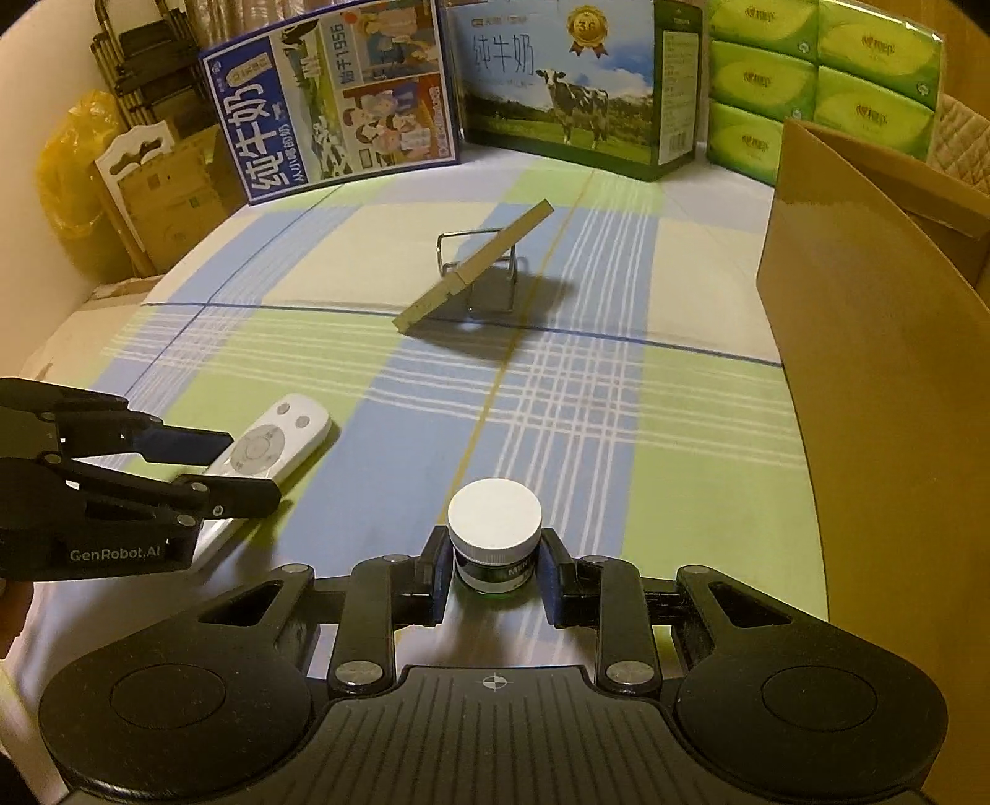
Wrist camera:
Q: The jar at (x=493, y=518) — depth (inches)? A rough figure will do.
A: 5
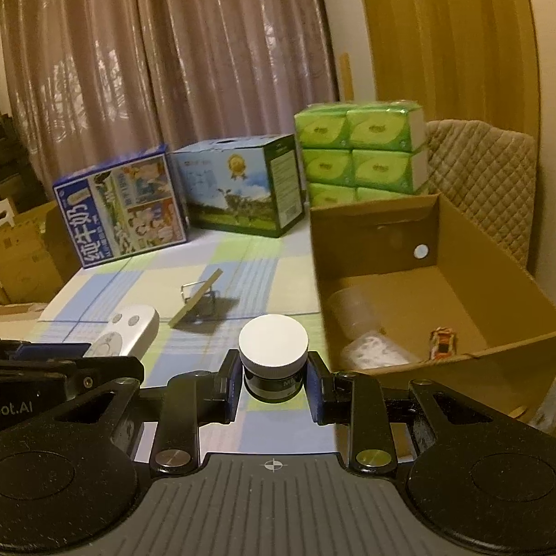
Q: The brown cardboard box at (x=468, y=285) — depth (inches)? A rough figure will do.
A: 16
